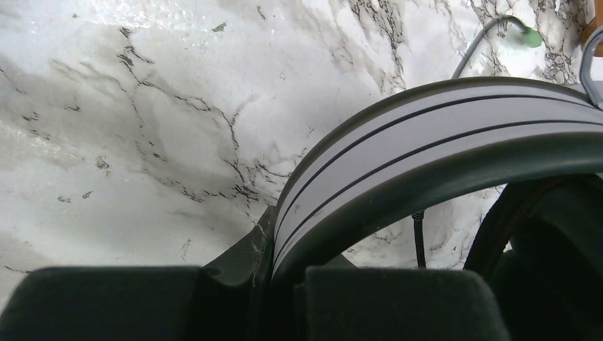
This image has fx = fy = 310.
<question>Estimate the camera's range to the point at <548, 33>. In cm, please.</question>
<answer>about 22.4 cm</answer>
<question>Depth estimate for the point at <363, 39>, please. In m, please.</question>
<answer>about 0.160 m</answer>
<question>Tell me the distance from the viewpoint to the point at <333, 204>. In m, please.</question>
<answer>about 0.073 m</answer>
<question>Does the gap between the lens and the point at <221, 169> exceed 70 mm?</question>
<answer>yes</answer>
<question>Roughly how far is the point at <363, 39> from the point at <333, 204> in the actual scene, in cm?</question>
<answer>about 11.9 cm</answer>
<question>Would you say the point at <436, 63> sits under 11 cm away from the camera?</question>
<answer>no</answer>
